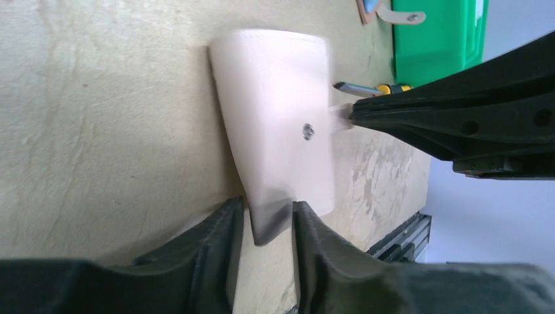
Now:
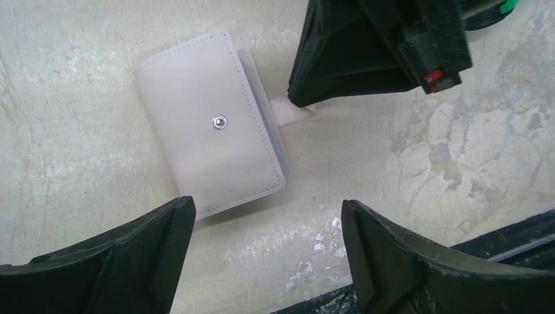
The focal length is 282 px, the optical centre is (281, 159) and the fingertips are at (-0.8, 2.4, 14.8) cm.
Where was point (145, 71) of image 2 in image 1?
[245, 43]
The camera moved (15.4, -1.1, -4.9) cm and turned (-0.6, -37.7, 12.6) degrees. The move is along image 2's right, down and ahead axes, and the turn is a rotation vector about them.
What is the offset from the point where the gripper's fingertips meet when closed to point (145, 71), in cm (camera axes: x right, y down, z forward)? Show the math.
Same point in image 1: (245, 43)
Lens distortion: small
With the camera's turn undone = (245, 43) rotated by (0.6, 37.7, -12.6) degrees = (414, 15)
Shift in x = 414 - 145 = 269 px
Pixels from centre = 414 - 281 = 133 px
Depth = (focal length * move right - pixels from centre * move ahead) / shift = (282 * 15.4 - 133 * (-4.9)) / 269 = (4342.8 - (-651.7)) / 269 = 4994.5 / 269 = 18.6 cm
Right of the camera = (x - centre x) * depth / focal length = (145 - 281) * 18.6 / 282 = -9.0 cm
Down from the camera = (y - centre y) * depth / focal length = (71 - 159) * 18.6 / 282 = -5.8 cm
From the fingertips = (right, down, depth) - fingertips = (-9.0, -5.8, 18.6) - (-0.8, 2.4, 14.8) = (-8.2, -8.2, 3.8) cm
Between the fingers? no
